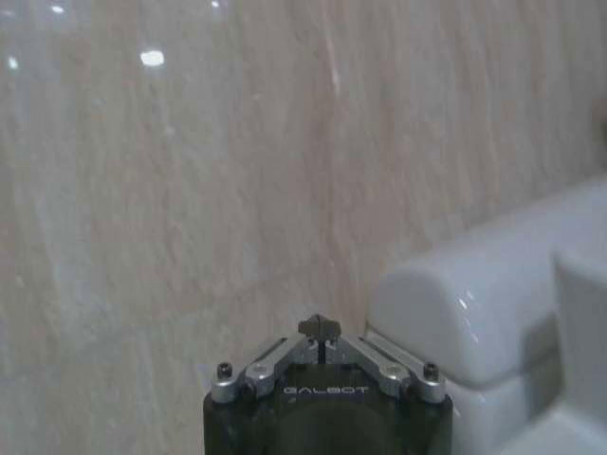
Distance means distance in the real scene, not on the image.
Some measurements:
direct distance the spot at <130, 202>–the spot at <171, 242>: 2.6 inches
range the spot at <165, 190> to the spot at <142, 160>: 1.6 inches
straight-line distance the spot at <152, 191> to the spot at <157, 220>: 1.2 inches
